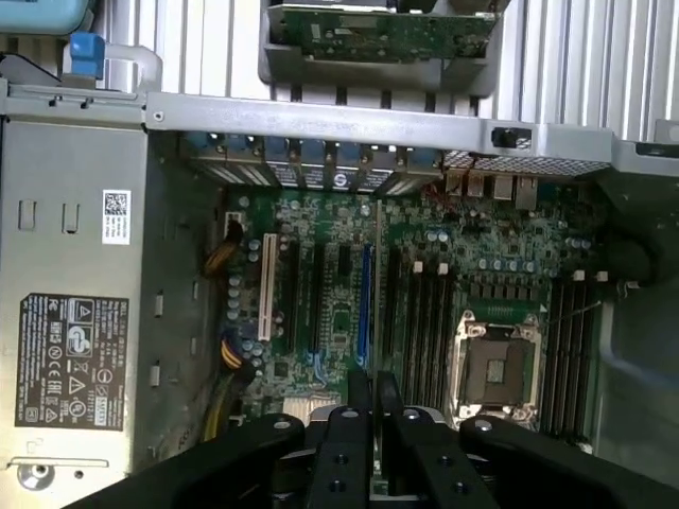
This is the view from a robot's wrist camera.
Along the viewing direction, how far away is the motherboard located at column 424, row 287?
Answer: about 34.9 centimetres
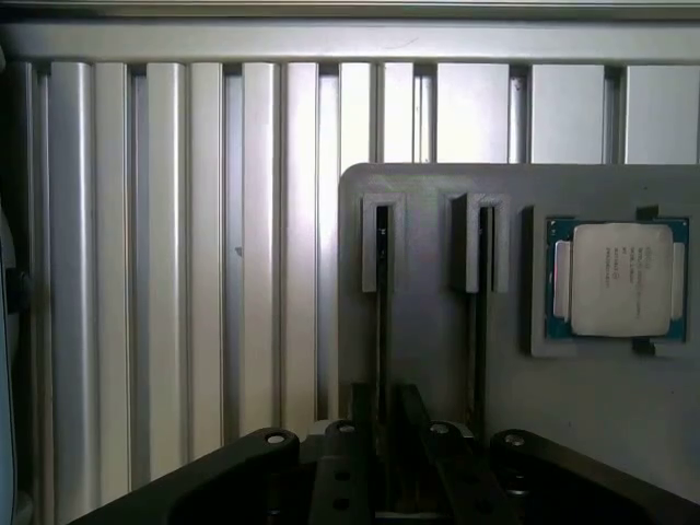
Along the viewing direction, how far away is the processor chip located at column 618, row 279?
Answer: about 15.8 centimetres
